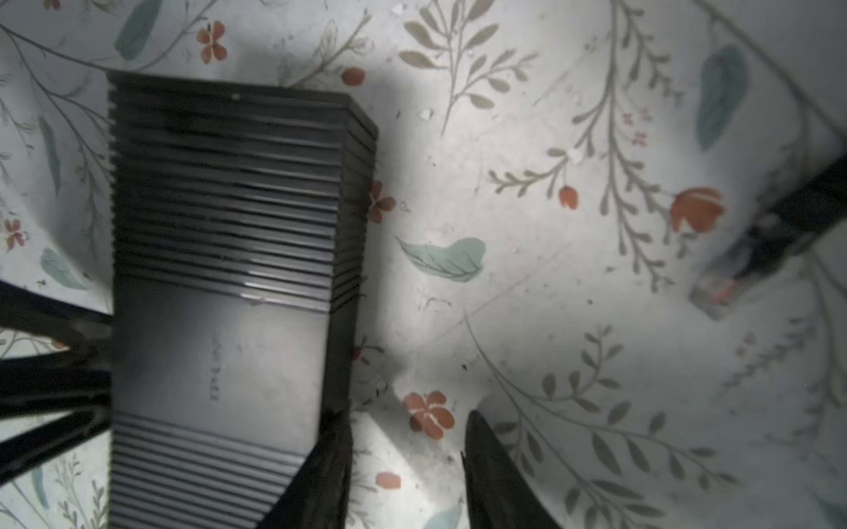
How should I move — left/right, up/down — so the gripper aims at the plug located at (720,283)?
right: 82 mm and up: 47 mm

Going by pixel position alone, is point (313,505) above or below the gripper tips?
below

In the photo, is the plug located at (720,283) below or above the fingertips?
above

